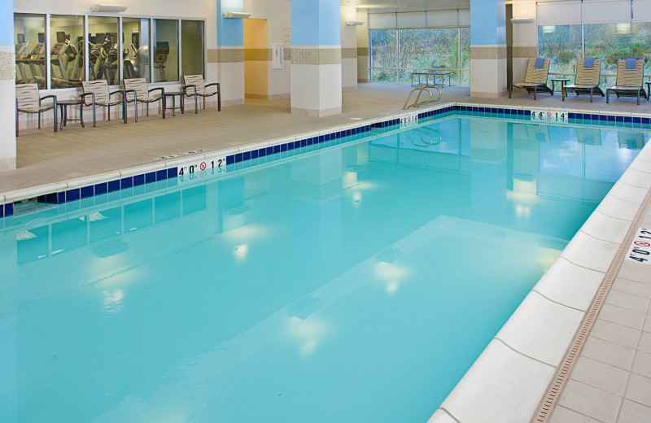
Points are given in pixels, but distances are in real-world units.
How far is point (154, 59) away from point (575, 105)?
26.5 feet

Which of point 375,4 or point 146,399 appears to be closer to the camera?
point 146,399

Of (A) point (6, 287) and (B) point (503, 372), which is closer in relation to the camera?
(B) point (503, 372)

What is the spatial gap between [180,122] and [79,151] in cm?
273

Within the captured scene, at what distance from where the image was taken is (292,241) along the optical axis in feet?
14.4

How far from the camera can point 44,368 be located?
2611 mm

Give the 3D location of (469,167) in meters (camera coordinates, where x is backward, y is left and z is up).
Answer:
(-6.93, -1.75, 0.53)

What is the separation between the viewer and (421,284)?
3.57 metres

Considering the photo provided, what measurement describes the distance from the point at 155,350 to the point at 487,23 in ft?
39.5

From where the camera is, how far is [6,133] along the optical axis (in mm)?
5801

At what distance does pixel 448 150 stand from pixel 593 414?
20.6 feet

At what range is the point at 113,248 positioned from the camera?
4262mm

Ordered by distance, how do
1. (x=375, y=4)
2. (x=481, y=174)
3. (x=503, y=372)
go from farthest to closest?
(x=375, y=4) → (x=481, y=174) → (x=503, y=372)

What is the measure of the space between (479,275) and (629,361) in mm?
1454

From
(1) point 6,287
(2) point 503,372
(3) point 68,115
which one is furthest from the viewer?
(3) point 68,115

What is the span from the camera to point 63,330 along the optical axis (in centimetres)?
298

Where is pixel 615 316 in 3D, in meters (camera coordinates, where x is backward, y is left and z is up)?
(-2.66, -1.35, -0.49)

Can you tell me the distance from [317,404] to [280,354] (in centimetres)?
45

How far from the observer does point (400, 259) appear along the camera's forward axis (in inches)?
157

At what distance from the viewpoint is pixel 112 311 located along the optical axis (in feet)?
10.5

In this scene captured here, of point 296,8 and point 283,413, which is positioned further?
point 296,8

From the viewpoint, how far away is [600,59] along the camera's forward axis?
39.8 feet

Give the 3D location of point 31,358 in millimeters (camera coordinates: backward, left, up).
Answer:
(-2705, 1390, -694)
